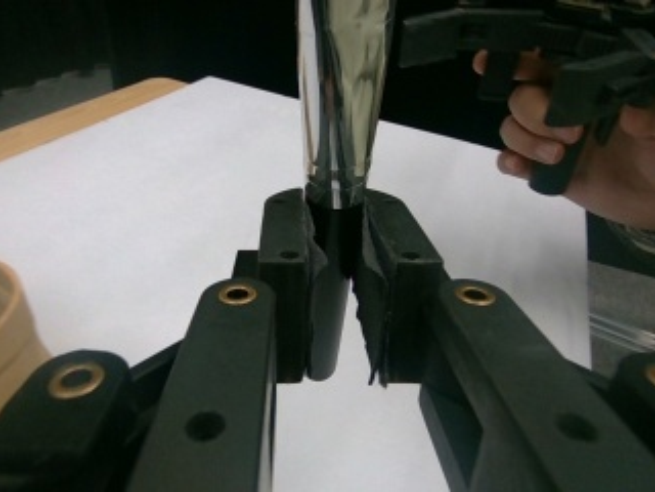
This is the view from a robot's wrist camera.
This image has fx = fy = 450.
What's the distance to pixel 158,158 from the camera position? Use centimeters. Round it. Leave out the unit.
43
Need depth of pixel 396,265 from the camera. Use centimeters. Round it. Leave out the unit.
6
Which is the more distant of pixel 156,279 and the dark pen-like stick at 340,124?
pixel 156,279
